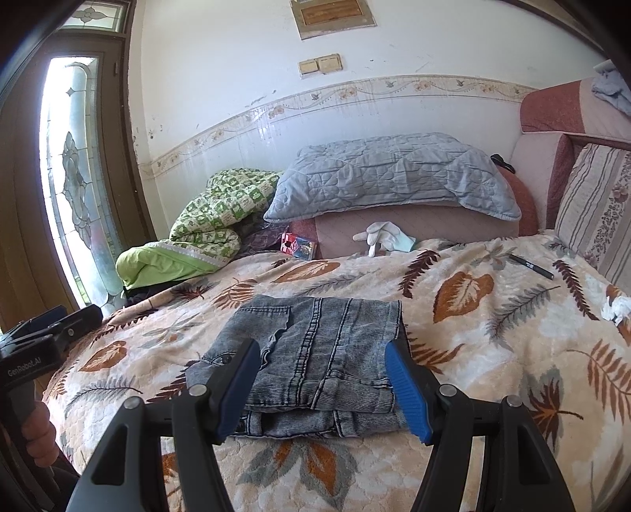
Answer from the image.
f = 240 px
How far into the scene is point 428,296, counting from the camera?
0.397 metres

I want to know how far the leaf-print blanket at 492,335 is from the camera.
0.241 metres

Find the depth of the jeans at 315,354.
0.255 metres

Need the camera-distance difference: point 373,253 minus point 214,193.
-0.128 metres

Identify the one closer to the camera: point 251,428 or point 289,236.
point 251,428

